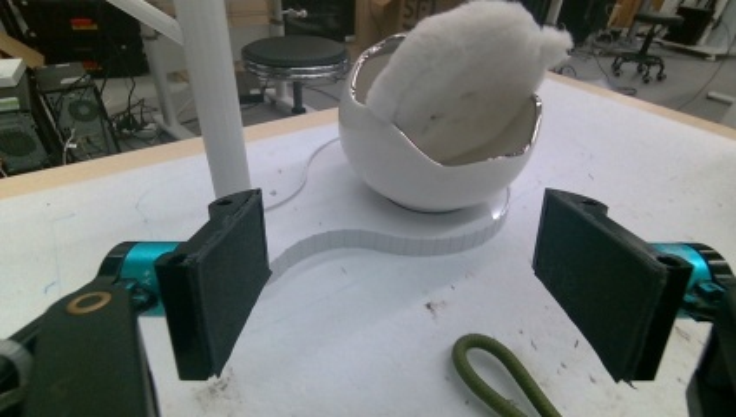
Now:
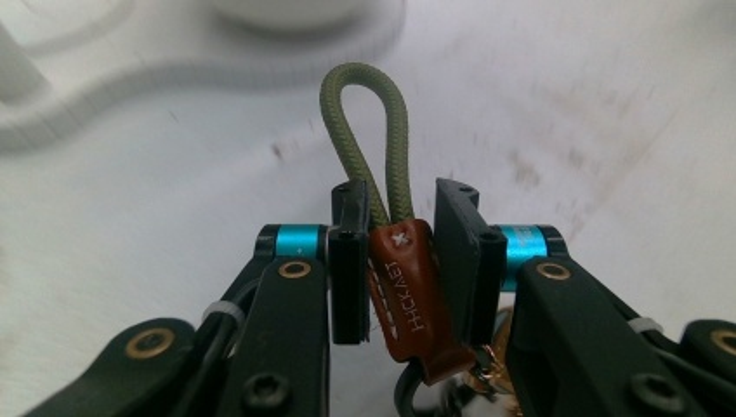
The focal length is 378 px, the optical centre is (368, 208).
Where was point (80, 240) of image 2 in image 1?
[291, 372]
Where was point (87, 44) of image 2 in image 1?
[282, 212]
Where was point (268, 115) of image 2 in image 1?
[417, 276]
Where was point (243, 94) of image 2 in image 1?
[395, 257]
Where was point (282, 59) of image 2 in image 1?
[427, 233]
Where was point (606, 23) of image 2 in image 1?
[677, 209]
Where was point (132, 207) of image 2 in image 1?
[327, 347]
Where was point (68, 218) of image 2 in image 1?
[280, 352]
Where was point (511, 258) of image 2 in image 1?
on the gripper
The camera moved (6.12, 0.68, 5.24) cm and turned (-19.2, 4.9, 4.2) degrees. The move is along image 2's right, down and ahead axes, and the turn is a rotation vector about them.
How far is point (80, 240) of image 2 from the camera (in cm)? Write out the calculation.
Same point in image 1: (291, 372)
Lens distortion: small
Without the rotation = (291, 372) rotated by (19.2, -4.9, -4.2) degrees = (271, 244)
Disparity in x = 271 - 80 = 191 px
Pixels from centre = 271 - 368 = -97 px
Depth = (focal length * move right - pixels from centre * move ahead) / disparity = (378 * 6.12 - (-97) * 5.24) / 191 = (2313.36 - (-508.28)) / 191 = 2821.64 / 191 = 14.8 cm
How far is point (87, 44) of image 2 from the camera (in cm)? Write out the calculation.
Same point in image 1: (282, 212)
Lens distortion: small
Without the rotation = (282, 212) rotated by (19.2, -4.9, -4.2) degrees = (237, 88)
Disparity in x = 237 - 87 = 150 px
Pixels from centre = 237 - 368 = -131 px
Depth = (focal length * move right - pixels from centre * move ahead) / disparity = (378 * 6.12 - (-131) * 5.24) / 150 = (2313.36 - (-686.44)) / 150 = 2999.8 / 150 = 20.0 cm
